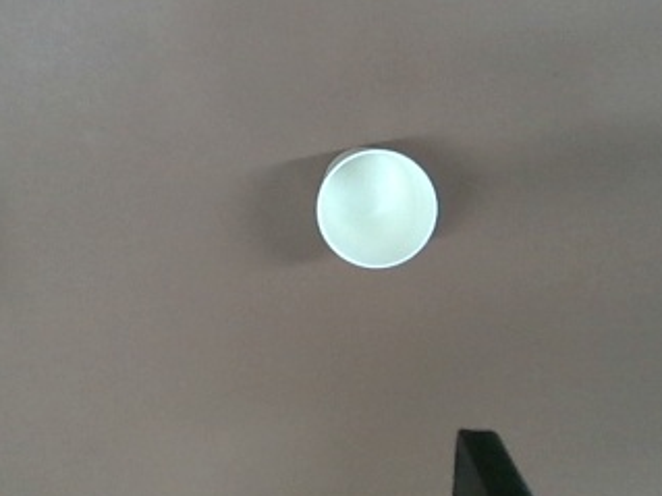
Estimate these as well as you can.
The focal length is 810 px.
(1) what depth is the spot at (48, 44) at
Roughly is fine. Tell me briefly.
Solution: Looks like 22in.
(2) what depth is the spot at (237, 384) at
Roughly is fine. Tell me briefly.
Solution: Looks like 25in.
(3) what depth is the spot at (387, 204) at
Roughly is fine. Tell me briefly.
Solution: Looks like 23in.
